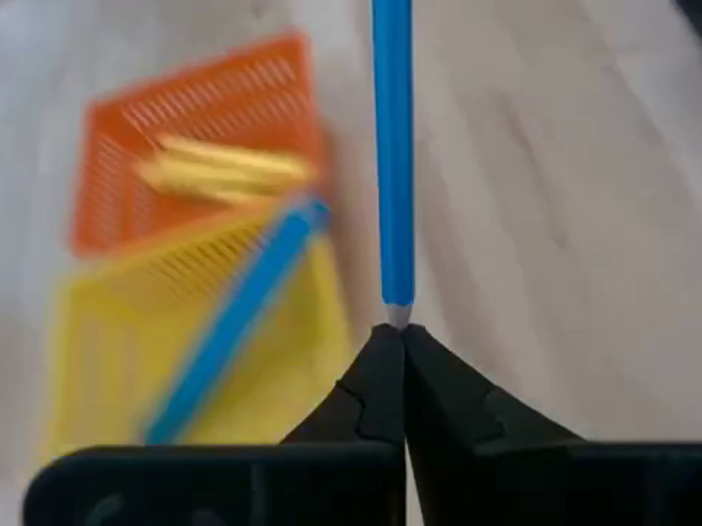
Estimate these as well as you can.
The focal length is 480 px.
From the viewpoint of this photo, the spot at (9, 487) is 285mm away.
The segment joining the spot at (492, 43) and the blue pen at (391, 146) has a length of 263mm.
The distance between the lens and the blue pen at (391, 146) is 96mm.
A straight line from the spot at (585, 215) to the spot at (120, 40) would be 416mm long.
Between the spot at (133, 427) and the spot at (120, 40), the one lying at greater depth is the spot at (120, 40).
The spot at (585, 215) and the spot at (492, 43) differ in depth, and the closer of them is the spot at (585, 215).
